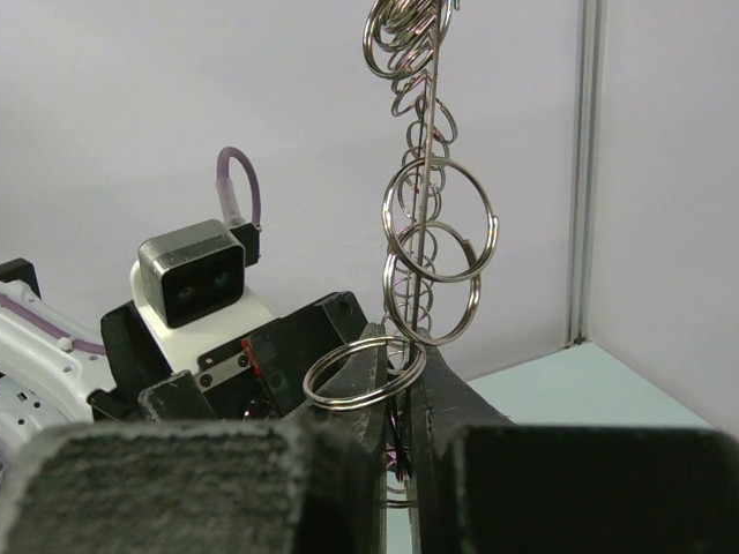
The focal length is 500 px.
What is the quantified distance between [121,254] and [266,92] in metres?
0.304

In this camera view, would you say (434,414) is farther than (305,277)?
No

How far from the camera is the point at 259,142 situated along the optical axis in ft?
2.333

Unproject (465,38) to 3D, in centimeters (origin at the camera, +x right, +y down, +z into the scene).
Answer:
(14.5, -35.6, 73.2)

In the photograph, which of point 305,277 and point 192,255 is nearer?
point 192,255

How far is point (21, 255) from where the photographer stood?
2.250 ft

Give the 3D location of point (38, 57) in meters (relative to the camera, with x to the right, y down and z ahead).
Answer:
(-0.390, -0.260, 0.610)

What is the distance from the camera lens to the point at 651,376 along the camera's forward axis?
814 millimetres

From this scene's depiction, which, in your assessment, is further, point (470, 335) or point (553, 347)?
point (553, 347)

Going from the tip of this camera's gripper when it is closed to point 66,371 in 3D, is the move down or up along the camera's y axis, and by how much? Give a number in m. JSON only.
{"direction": "down", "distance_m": 0.053}

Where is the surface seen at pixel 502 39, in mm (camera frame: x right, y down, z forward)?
(205, -363, 746)

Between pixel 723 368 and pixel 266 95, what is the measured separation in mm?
751

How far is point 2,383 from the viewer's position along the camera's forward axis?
0.470 meters

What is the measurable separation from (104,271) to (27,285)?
0.860 feet

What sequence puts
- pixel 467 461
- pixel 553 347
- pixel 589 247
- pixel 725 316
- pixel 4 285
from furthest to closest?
pixel 553 347 > pixel 589 247 > pixel 725 316 > pixel 4 285 > pixel 467 461

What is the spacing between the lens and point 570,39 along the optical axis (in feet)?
2.543

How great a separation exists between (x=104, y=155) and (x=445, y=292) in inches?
22.06

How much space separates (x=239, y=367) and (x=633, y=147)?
2.403 ft

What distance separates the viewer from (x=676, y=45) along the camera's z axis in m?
0.638

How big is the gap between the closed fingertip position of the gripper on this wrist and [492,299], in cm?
80.7

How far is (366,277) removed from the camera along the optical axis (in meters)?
0.836

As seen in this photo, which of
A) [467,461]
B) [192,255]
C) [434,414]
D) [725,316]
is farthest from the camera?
[725,316]

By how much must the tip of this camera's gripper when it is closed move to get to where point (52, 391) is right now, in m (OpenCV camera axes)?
(-0.246, 0.069, 0.236)

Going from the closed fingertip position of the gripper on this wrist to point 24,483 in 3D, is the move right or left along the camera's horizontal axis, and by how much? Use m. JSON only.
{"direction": "left", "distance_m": 0.033}

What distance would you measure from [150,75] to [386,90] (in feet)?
1.030

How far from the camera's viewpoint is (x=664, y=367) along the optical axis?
782 mm

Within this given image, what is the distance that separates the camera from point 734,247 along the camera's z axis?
2.029ft
